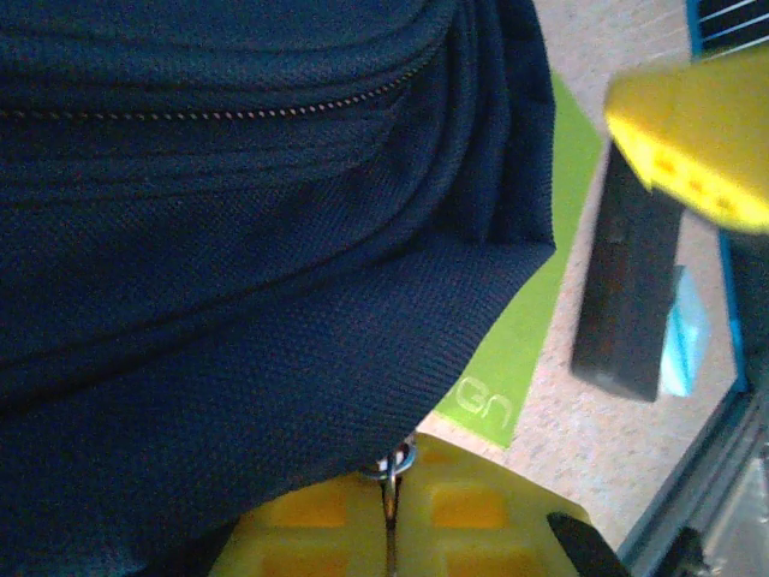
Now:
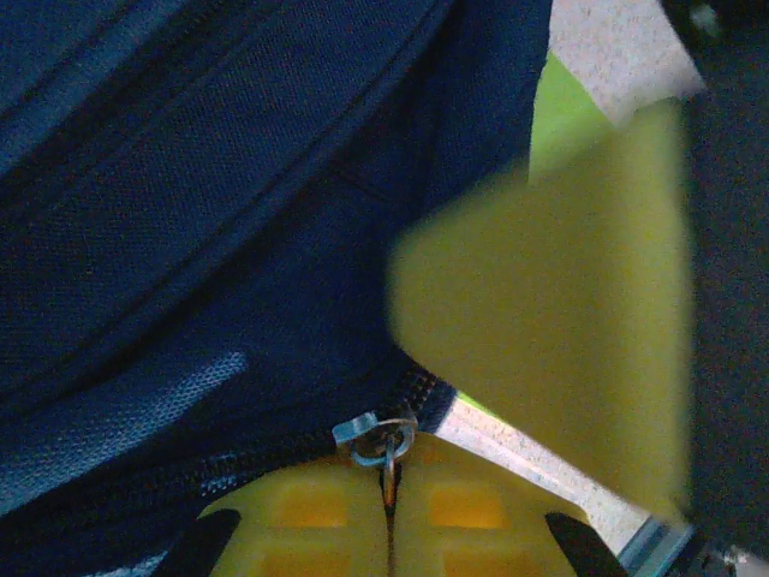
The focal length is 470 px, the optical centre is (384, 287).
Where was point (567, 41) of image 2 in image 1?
[553, 43]
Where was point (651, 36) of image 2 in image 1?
[631, 45]
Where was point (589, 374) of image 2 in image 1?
out of view
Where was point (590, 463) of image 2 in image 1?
moved
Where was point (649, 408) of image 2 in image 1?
out of view
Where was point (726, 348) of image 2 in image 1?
out of view
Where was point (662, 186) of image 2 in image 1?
out of view
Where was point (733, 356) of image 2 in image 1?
out of view
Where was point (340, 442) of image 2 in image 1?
moved
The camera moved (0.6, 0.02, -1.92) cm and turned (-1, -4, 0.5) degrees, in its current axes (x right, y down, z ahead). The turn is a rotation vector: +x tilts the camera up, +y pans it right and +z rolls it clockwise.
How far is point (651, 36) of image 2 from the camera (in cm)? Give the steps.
In image 1: (631, 45)
Lens distortion: small
With the camera's turn undone = (631, 45) rotated by (1, 4, -0.5) degrees = (675, 22)
Parallax in x = 675 - 651 = 24 px
Pixels from centre = 675 - 384 = 291 px
Depth = (focal length * move right - pixels from centre * move ahead) / parallax = (470 * 0.6 - 291 * (-1.92)) / 24 = (282 - (-558.72)) / 24 = 840.72 / 24 = 35.0 cm
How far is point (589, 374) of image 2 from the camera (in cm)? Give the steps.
In image 1: out of view, so can't triangulate
Depth by eye: about 4.0 cm
